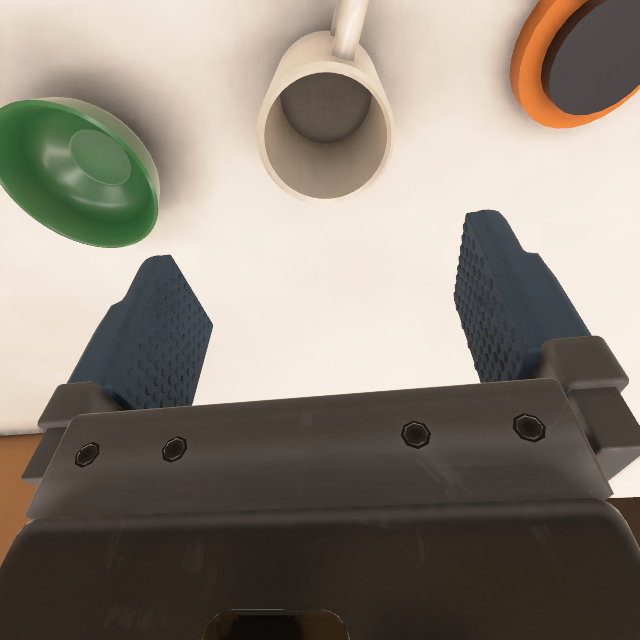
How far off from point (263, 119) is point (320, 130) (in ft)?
0.267

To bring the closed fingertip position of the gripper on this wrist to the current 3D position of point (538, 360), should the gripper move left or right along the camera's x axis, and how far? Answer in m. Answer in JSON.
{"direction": "right", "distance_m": 0.046}

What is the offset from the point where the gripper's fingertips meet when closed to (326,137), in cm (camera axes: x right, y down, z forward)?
(0.4, -11.0, 12.0)

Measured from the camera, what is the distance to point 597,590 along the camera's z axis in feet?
0.144

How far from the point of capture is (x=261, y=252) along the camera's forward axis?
33.2 centimetres

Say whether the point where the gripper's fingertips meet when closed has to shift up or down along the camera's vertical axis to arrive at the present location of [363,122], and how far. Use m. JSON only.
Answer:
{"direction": "up", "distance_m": 0.115}

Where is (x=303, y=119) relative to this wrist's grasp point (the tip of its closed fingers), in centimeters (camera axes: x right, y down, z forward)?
(-1.1, -11.7, 11.1)

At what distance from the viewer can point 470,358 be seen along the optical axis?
451 millimetres

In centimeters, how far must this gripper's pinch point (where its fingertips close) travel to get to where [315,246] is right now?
20.2

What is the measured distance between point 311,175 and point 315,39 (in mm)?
67

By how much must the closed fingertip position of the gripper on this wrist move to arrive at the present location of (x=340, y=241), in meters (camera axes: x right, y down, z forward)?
(0.018, -0.054, 0.192)

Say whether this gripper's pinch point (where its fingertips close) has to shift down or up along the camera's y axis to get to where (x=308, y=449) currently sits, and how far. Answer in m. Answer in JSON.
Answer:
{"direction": "down", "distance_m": 0.037}

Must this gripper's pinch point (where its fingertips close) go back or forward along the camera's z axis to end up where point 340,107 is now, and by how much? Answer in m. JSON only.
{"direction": "forward", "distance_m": 0.106}

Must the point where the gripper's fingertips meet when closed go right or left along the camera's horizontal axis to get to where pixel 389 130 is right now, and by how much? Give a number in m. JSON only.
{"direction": "right", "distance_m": 0.034}

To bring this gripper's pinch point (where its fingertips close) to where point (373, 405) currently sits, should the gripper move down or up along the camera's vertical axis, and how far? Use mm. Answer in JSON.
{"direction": "down", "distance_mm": 31}

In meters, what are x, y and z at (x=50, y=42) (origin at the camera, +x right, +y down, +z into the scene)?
(-0.160, -0.165, 0.217)

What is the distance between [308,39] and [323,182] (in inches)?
2.88

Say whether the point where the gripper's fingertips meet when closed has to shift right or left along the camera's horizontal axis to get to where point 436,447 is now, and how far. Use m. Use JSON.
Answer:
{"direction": "right", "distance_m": 0.019}

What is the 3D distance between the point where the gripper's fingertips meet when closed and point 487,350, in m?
0.060

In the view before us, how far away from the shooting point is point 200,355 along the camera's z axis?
0.135 m
